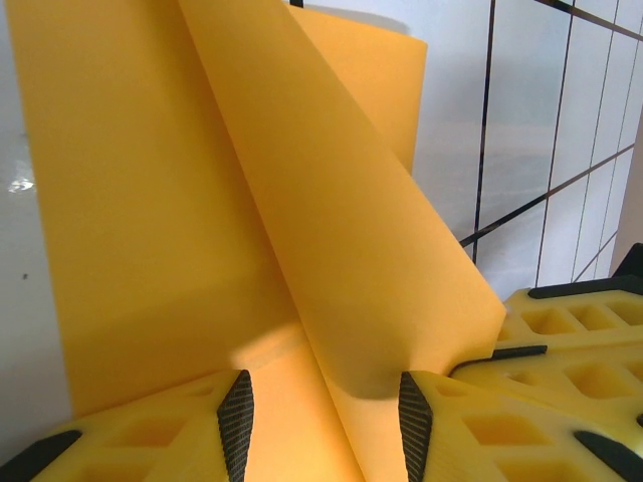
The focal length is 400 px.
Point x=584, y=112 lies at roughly 26.6 centimetres from the camera.
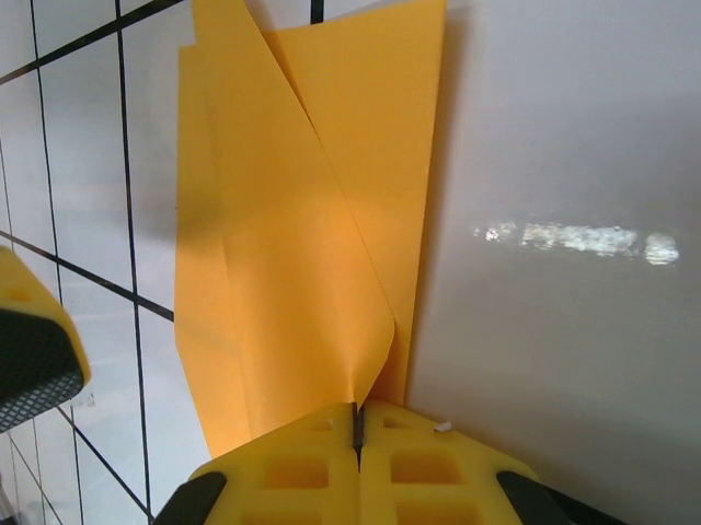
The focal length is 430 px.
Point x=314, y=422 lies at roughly 8.0 centimetres from the camera.
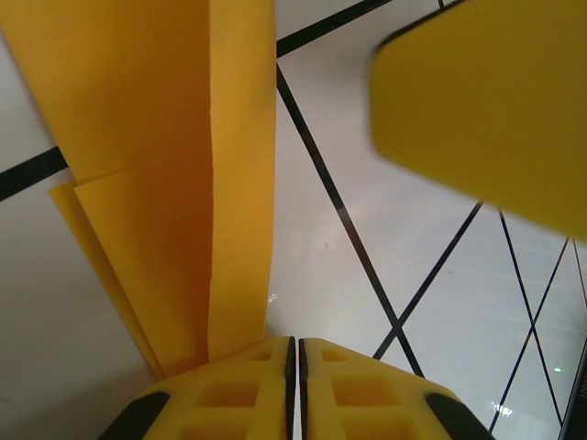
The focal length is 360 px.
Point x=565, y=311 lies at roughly 26.0 centimetres from the camera.
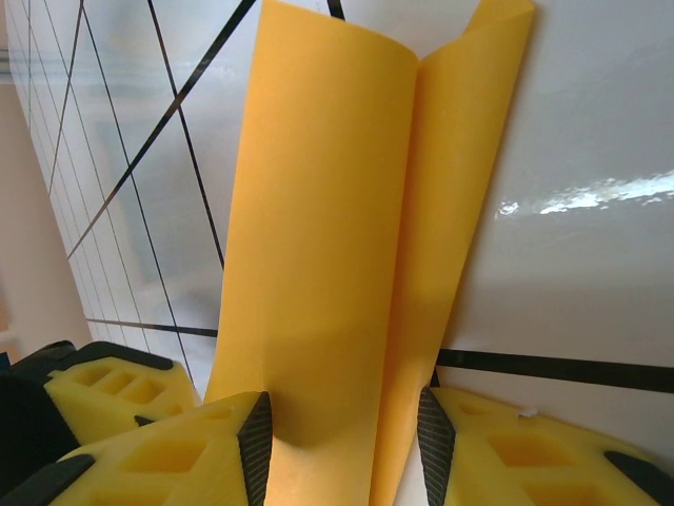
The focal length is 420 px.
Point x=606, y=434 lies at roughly 6.6 centimetres from the camera.
